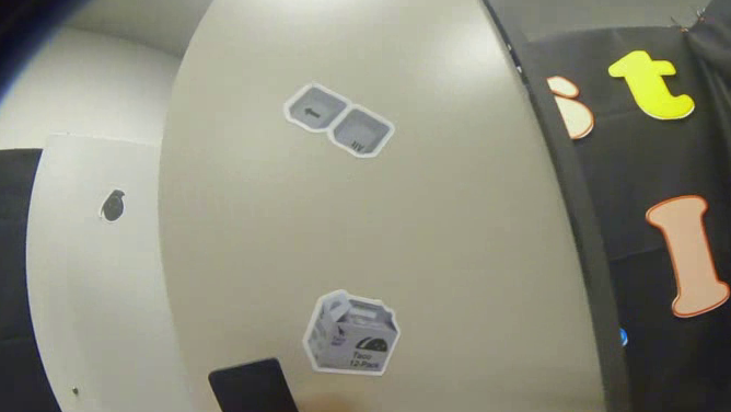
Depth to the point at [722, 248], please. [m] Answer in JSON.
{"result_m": 0.436}
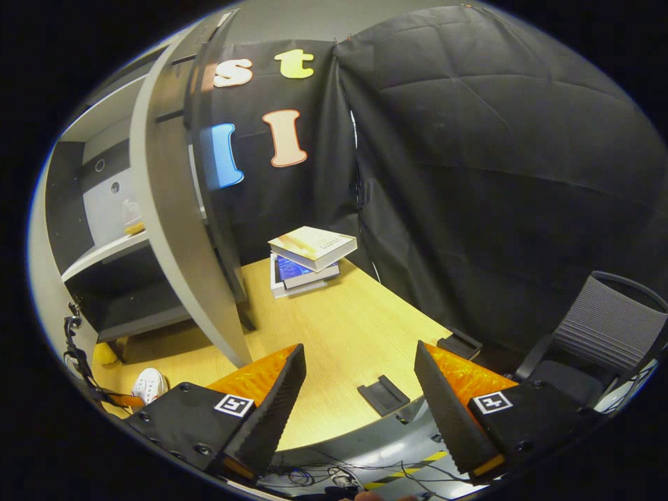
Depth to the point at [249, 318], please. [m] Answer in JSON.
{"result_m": 0.486}
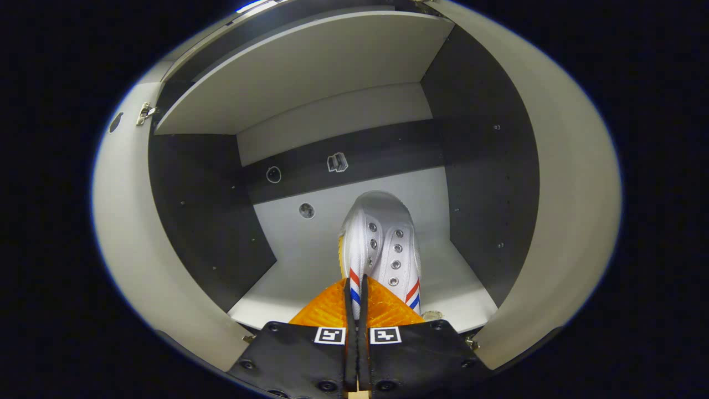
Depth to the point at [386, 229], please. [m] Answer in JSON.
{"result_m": 0.160}
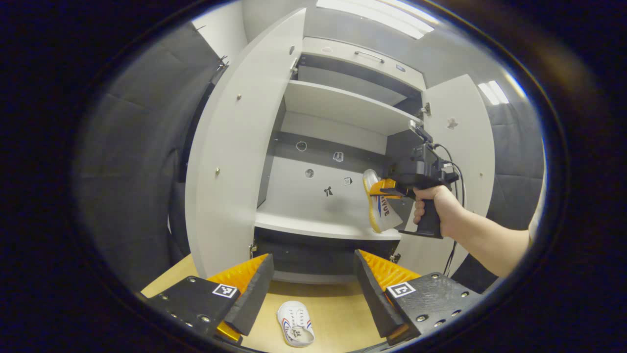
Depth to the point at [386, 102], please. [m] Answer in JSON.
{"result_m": 0.612}
